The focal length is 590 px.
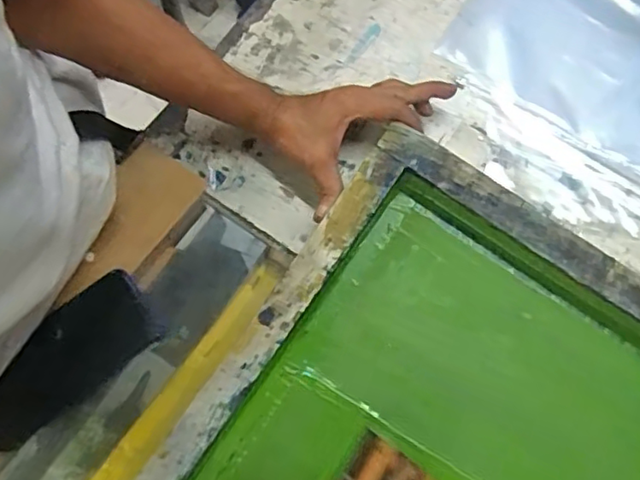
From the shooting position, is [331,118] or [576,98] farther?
[576,98]

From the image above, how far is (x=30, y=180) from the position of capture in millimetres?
371

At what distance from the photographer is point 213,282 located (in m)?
0.843

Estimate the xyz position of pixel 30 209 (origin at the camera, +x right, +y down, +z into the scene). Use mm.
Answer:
(-172, -21, 382)

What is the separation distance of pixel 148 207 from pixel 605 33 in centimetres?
48.1

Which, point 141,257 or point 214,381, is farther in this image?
point 141,257

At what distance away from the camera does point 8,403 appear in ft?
1.719

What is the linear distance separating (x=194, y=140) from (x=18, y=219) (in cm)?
22.4

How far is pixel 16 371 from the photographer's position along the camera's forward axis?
521 mm

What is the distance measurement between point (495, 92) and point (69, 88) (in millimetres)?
382

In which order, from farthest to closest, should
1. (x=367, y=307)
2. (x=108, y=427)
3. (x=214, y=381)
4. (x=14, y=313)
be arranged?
(x=108, y=427)
(x=367, y=307)
(x=214, y=381)
(x=14, y=313)

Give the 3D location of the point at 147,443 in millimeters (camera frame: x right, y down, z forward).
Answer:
(-145, 173, 557)

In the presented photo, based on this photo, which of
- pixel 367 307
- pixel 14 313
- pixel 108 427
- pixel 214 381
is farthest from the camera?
pixel 108 427

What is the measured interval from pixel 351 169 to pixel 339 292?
0.118 meters

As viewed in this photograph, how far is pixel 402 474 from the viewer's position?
1.467 ft

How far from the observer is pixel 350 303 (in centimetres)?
53.1

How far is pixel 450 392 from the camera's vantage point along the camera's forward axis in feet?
1.732

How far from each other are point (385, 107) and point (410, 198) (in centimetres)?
9.0

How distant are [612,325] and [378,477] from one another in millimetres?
245

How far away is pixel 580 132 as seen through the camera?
0.550m

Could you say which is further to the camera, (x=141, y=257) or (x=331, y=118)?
(x=141, y=257)

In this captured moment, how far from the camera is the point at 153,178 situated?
562 millimetres

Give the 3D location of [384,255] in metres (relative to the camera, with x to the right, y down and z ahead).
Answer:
(0.060, 0.013, 0.533)
